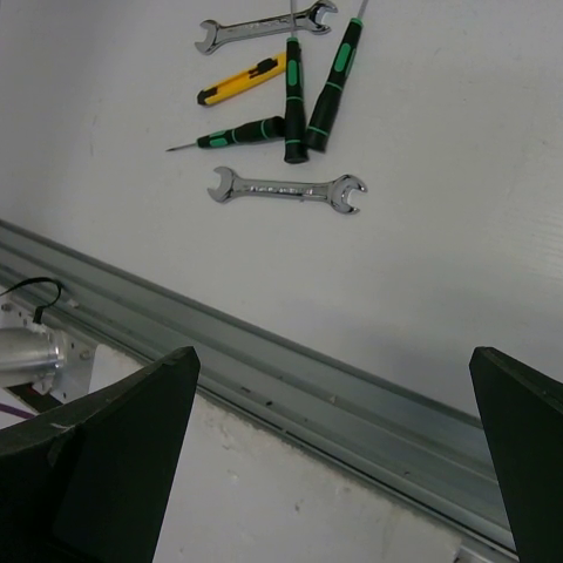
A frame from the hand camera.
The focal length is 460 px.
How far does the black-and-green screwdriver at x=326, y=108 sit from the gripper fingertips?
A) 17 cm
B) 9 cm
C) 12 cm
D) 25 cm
D
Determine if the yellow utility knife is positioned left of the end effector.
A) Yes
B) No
A
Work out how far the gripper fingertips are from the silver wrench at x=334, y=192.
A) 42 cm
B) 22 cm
B
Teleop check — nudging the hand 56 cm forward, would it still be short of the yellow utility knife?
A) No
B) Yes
A
